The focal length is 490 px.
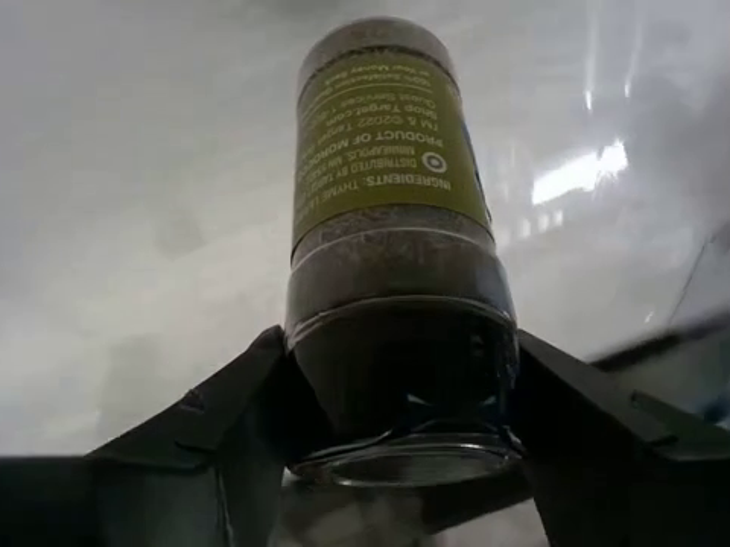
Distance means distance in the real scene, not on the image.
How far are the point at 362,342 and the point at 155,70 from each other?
0.121 m

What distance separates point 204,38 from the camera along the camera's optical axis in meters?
0.147

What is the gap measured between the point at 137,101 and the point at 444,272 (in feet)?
0.409

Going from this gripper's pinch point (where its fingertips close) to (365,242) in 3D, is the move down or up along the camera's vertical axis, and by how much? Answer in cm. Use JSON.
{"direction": "up", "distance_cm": 2.4}

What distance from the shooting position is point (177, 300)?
0.235 meters

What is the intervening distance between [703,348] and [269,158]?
1.366ft

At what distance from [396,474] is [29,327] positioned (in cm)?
20.8

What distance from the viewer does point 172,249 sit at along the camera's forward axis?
0.209m

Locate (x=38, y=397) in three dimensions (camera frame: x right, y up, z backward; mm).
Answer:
(-178, -68, -265)

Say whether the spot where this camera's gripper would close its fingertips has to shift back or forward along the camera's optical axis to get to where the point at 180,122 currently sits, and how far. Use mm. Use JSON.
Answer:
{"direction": "forward", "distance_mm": 56}

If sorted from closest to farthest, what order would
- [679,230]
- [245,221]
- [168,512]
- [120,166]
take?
[168,512] → [120,166] → [245,221] → [679,230]

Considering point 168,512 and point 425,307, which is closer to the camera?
point 168,512

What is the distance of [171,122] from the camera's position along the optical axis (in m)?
0.165

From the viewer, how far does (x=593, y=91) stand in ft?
0.673

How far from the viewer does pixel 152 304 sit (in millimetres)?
232

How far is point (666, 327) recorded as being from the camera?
1.441 feet

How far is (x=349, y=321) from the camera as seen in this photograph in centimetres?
8.1

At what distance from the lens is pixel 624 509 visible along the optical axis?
0.213ft

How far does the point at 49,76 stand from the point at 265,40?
0.064m

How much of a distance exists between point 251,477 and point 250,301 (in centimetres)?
18.3

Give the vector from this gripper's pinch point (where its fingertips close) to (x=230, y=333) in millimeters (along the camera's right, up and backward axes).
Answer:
(-82, -14, -158)

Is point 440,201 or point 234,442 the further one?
point 440,201

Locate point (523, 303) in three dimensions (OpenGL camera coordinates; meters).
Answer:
(0.106, -0.020, -0.331)

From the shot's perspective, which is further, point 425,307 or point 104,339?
point 104,339

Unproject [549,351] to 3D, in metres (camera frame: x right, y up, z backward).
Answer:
(0.035, -0.015, -0.093)

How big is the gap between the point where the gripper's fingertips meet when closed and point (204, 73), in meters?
0.111

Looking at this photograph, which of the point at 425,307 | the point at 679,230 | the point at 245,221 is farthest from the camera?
the point at 679,230
